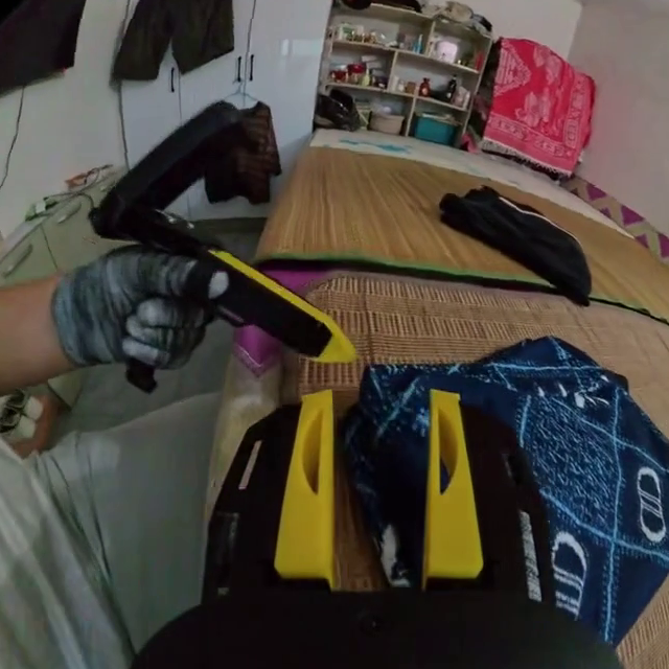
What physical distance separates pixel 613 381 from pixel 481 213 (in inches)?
15.31

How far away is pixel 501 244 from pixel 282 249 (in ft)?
1.217

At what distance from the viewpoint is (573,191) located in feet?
6.066

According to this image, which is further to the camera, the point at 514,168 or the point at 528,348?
the point at 514,168

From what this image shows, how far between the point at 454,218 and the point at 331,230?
9.82 inches

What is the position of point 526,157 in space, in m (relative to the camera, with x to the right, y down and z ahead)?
(1.420, -1.500, 1.849)

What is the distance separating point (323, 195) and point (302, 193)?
42 millimetres

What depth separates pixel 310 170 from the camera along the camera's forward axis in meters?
0.733

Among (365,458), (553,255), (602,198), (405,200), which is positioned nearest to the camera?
(365,458)

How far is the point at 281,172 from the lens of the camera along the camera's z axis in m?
1.934

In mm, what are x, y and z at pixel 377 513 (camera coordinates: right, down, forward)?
(23, 104, 151)

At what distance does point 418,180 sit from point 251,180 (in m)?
1.577

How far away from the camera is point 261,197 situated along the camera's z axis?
2.030m

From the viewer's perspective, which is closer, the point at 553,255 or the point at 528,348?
the point at 528,348

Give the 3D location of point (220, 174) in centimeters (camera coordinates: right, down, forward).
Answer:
(-84.7, -117.4, 196.3)

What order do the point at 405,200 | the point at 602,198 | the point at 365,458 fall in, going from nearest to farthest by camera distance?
1. the point at 365,458
2. the point at 405,200
3. the point at 602,198

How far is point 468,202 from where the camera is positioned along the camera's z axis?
1.699 feet

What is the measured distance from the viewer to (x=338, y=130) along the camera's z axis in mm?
1779

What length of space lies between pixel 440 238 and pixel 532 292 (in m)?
0.170

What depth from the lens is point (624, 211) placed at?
4.570 feet

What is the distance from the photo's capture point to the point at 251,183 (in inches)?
77.39

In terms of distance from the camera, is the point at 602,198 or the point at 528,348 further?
the point at 602,198

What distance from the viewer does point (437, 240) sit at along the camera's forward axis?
1.481 ft
